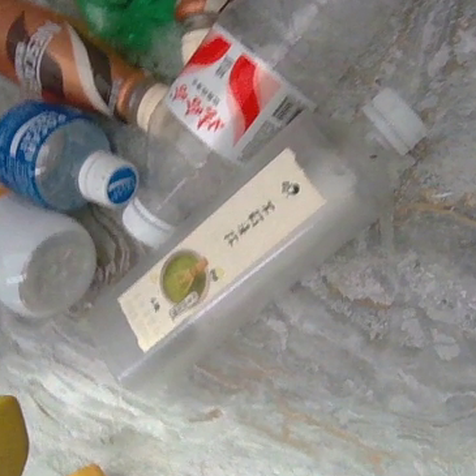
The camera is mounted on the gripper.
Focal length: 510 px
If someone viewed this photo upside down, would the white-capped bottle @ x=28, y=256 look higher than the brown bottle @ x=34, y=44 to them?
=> yes
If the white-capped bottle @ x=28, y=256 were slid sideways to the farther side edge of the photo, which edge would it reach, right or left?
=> right
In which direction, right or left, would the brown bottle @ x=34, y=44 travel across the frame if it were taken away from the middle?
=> left
